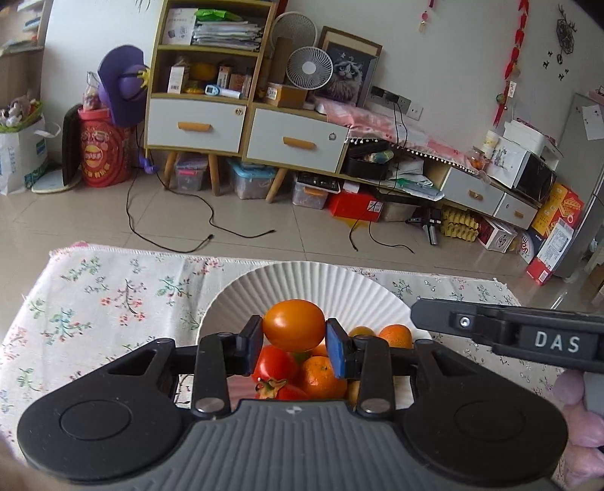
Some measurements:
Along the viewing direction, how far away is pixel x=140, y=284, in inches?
Its depth is about 10.3 in.
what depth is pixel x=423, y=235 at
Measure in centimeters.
Approximately 128.3 cm.
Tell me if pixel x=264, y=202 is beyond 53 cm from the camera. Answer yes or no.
Yes
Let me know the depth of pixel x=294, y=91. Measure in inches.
Maybe 35.2 in.
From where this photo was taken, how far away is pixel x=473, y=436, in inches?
It's roughly 1.6 in from the lens.
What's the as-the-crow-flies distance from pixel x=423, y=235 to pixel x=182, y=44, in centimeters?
~132.8 cm
